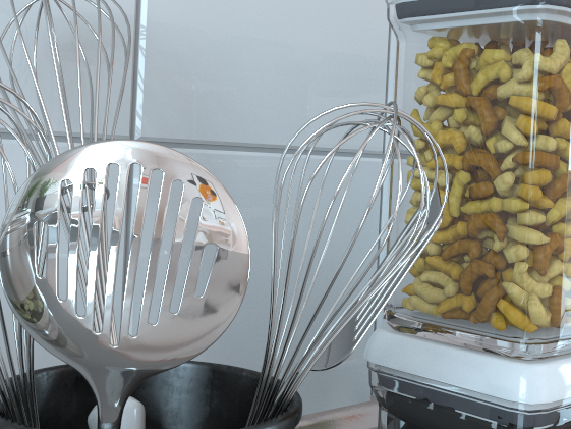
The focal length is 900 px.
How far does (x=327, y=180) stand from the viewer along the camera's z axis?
1.81ft

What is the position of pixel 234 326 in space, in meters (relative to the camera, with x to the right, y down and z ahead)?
(-0.03, 0.06, 0.51)

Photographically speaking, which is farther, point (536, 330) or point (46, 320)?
point (536, 330)

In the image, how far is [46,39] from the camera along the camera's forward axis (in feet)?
1.40

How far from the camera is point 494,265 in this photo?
35 centimetres

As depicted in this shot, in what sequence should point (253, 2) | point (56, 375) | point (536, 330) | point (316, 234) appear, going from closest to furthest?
point (56, 375)
point (536, 330)
point (253, 2)
point (316, 234)

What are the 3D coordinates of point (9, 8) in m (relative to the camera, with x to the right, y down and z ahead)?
(-0.13, -0.09, 0.42)

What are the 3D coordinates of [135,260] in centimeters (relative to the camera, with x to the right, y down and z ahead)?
(-3, 1, 21)

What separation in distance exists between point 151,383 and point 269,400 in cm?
5

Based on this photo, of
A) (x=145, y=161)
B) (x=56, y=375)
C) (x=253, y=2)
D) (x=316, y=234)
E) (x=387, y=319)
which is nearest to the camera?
(x=145, y=161)

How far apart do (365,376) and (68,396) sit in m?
0.30

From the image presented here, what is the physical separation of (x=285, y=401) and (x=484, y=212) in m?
0.13

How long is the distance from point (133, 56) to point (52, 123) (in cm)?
6

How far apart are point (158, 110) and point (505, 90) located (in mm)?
195

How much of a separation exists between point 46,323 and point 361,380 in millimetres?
392

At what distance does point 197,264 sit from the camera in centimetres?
21

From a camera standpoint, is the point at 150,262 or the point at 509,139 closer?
the point at 150,262

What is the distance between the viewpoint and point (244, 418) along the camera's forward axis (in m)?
0.32

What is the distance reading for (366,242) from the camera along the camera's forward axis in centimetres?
58

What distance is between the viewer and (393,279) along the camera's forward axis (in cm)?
26

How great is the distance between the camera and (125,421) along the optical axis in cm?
30

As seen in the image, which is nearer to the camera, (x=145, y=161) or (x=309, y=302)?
(x=145, y=161)

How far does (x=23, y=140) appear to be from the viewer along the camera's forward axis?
239 millimetres
